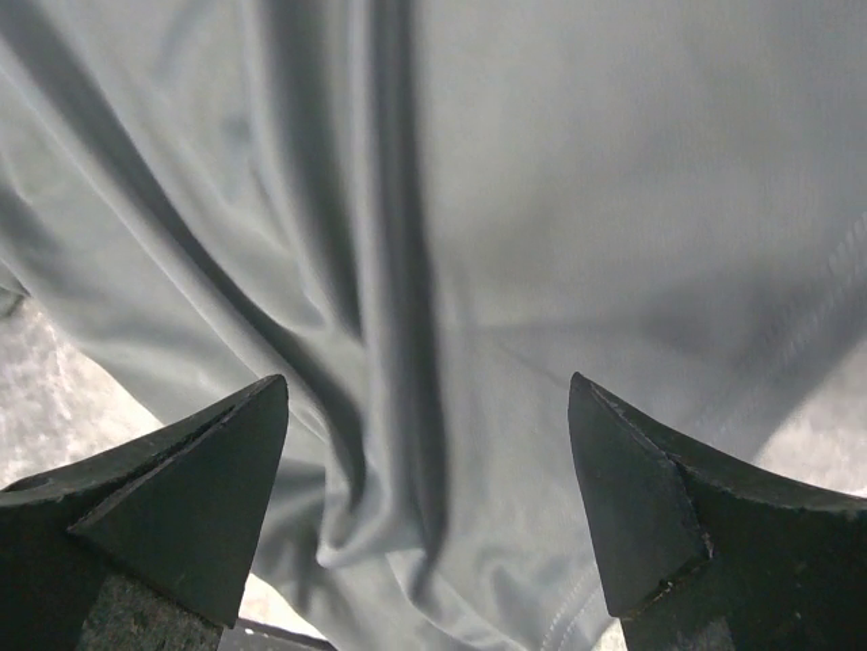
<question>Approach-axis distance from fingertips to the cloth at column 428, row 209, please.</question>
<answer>7.1 cm</answer>
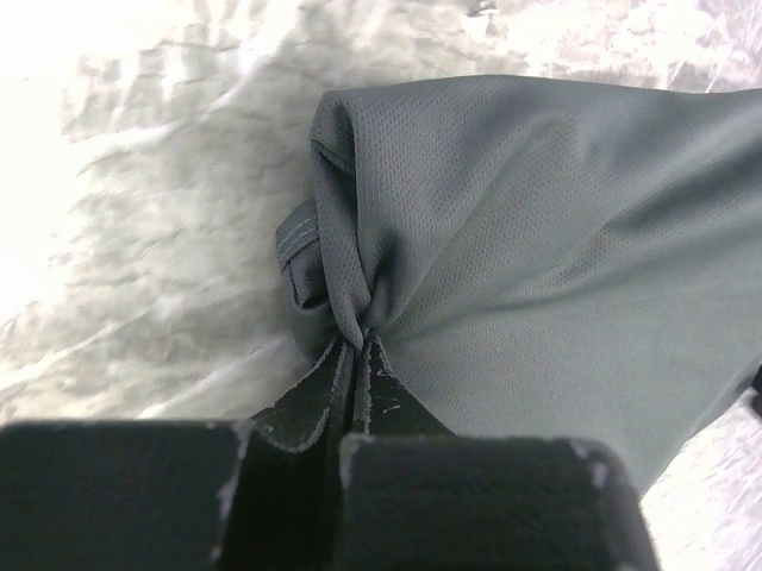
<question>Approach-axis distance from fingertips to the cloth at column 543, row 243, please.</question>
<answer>2.7 cm</answer>
